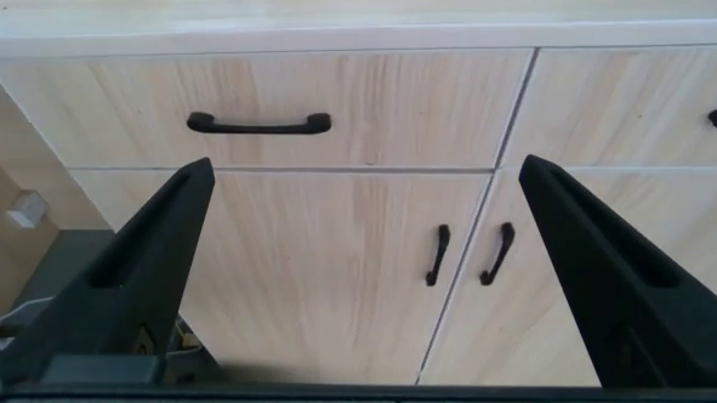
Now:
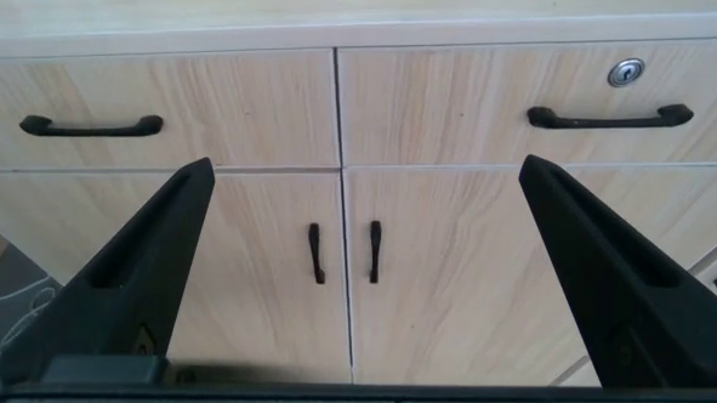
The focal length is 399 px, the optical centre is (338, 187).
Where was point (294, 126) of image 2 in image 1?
[461, 127]
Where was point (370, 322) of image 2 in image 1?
[462, 324]
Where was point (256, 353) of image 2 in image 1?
[331, 354]
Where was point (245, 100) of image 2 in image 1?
[425, 99]
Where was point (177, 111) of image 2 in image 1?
[350, 109]
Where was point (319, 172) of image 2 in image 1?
[472, 173]
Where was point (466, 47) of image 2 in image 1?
[674, 48]
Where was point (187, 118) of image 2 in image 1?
[356, 116]
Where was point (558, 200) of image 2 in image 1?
on the gripper
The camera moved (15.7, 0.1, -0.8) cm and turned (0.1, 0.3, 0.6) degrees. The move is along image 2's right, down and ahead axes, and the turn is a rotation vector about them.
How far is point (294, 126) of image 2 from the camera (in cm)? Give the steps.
Same point in image 1: (461, 127)
Lens distortion: small
Without the rotation = (461, 127) rotated by (-0.1, -0.3, -0.6) degrees = (458, 127)
Disparity in x = 458 − 294 = 164 px
Pixels from centre = 458 − 338 = 120 px
Depth = (focal length × move right − pixels from centre × move ahead) ÷ disparity = (399 × 15.7 − 120 × (-0.8)) ÷ 164 = (6264.3 − (-96)) ÷ 164 = 6360.3 ÷ 164 = 38.8 cm
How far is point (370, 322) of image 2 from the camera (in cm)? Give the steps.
Same point in image 1: (462, 324)
Lens distortion: small
Without the rotation = (462, 324) rotated by (-0.1, -0.3, -0.6) degrees = (461, 323)
Disparity in x = 461 − 370 = 91 px
Pixels from centre = 461 − 338 = 123 px
Depth = (focal length × move right − pixels from centre × move ahead) ÷ disparity = (399 × 15.7 − 123 × (-0.8)) ÷ 91 = (6264.3 − (-98.4)) ÷ 91 = 6362.7 ÷ 91 = 69.9 cm
